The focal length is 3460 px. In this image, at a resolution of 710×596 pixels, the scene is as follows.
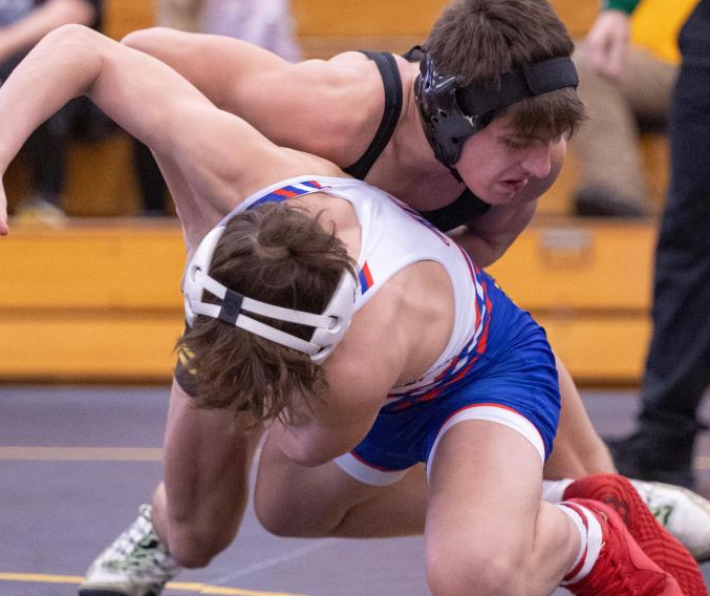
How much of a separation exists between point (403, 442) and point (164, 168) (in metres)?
0.52

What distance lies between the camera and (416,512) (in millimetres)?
5254

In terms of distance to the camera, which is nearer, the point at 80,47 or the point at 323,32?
the point at 80,47

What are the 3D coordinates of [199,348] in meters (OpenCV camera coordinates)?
(-0.18, 0.06, 4.11)

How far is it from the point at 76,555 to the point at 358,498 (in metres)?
1.13

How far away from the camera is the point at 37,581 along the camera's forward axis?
5.66 meters

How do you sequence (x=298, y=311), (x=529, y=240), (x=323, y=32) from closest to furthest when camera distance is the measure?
(x=298, y=311) → (x=529, y=240) → (x=323, y=32)

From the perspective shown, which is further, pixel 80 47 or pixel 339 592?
pixel 339 592

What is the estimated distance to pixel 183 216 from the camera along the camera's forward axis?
4.90 metres

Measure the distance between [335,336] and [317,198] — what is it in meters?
0.36

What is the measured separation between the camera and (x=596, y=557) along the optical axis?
4.66 metres

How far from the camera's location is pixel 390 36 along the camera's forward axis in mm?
13977

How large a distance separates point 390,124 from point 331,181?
288 mm

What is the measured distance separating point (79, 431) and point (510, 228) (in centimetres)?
442

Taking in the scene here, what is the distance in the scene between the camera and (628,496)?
4.98 meters

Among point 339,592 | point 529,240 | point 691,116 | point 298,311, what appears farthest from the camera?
point 529,240

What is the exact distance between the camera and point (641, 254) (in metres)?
11.1

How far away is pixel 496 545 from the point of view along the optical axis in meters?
4.40

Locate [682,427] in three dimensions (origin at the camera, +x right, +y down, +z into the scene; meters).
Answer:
(0.68, 0.27, 7.20)

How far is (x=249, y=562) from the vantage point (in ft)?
19.9

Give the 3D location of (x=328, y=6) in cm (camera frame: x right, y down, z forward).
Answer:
(-11, -120, 1424)

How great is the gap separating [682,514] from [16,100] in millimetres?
1688

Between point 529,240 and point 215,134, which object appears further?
point 529,240
